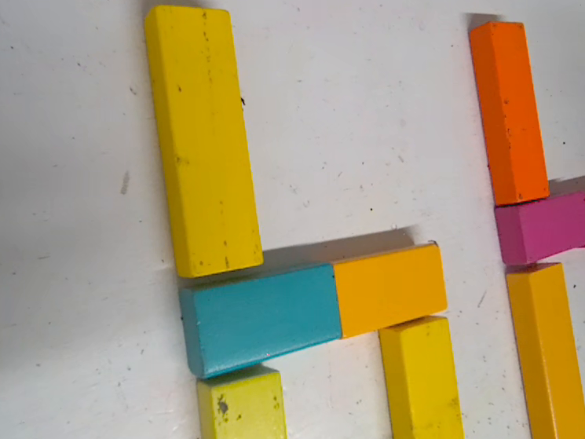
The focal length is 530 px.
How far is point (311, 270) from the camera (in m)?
0.20
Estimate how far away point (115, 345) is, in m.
0.18
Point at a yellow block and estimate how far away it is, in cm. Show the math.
Position in the image: (190, 36)
Endpoints: (160, 143), (245, 132)
Size in the image = sqrt((245 - 160)**2 + (143 - 132)**2) = 86 px
Actual size ~ 3.1 cm
Distance = focal length * actual size / size in the image = 530 * 3.1 / 86 = 19.1 cm
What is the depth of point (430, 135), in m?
0.26
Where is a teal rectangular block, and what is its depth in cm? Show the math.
Position in the image: (247, 321)
Endpoints: (185, 334), (339, 308)
Size in the image = sqrt((339 - 185)**2 + (334 - 308)**2) = 156 px
Actual size ~ 6.1 cm
Distance = focal length * actual size / size in the image = 530 * 6.1 / 156 = 20.7 cm
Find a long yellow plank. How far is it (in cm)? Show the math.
Position in the image: (414, 344)
Endpoints: (393, 438), (463, 429)
Size in the image = sqrt((463 - 393)**2 + (438 - 429)**2) = 71 px
Actual size ~ 3.3 cm
Distance = focal length * actual size / size in the image = 530 * 3.3 / 71 = 24.6 cm
